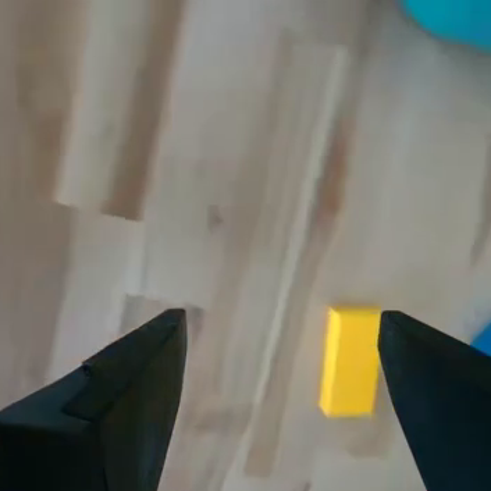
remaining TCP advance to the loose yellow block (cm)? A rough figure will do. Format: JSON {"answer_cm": 12}
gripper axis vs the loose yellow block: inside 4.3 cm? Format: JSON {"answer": false}
